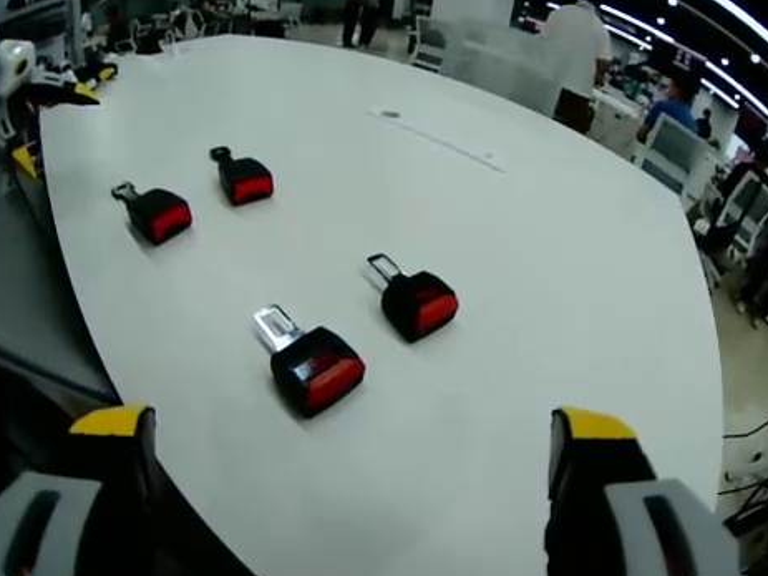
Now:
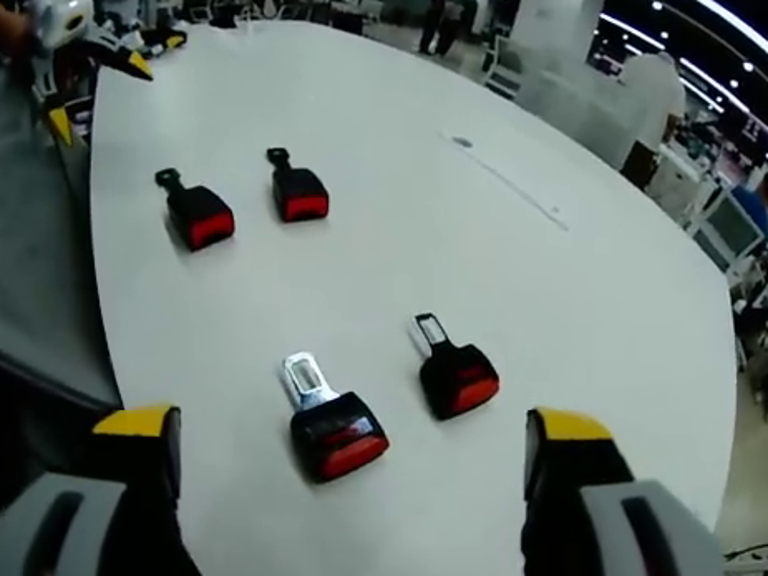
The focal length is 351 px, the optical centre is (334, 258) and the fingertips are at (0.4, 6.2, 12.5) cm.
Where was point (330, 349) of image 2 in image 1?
[295, 297]
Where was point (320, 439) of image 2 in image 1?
[300, 373]
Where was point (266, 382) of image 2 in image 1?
[240, 337]
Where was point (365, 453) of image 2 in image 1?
[345, 378]
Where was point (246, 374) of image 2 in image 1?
[220, 336]
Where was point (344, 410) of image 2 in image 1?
[317, 344]
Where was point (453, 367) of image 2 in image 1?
[409, 290]
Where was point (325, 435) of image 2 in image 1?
[304, 369]
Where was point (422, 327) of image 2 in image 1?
[375, 267]
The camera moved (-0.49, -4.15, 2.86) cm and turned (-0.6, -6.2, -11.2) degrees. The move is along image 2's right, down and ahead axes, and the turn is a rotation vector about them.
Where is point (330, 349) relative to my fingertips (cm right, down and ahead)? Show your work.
Match in image 1: (295, 297)
Lens distortion: small
With the camera's turn undone = (295, 297) rotated by (0.6, 6.2, 11.2) degrees = (327, 288)
Parallax in y = 288 - 349 = -61 px
Pixels from centre = 288 - 258 = 30 px
Depth = (focal length · move down - pixels from centre · move ahead) / parallax = (351 · (-4.15) - 30 · 2.86) / (-61) = (-1456.65 - 85.8) / (-61) = -1542.45 / (-61) = 25.3 cm
Right of the camera = (x - centre x) · depth / focal length = (330 - 334) · 25.3 / 351 = -0.3 cm
Down from the camera = (y - centre y) · depth / focal length = (349 - 258) · 25.3 / 351 = 6.6 cm
Offset = (right, down, depth) - fingertips = (-0.3, 6.6, 25.3) - (0.4, 6.2, 12.5) = (-0.7, 0.4, 12.8) cm
Between the fingers? no
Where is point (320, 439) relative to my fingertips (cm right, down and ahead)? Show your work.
Match in image 1: (300, 373)
Lens distortion: too large to triangulate
Depth by eye ≈ 18.5 cm
Right of the camera ≈ -0.9 cm
Down from the camera ≈ 10.5 cm
Offset = (right, down, depth) - fingertips = (-0.9, 10.5, 18.5) - (0.4, 6.2, 12.5) = (-1.3, 4.3, 6.0) cm
Between the fingers? no
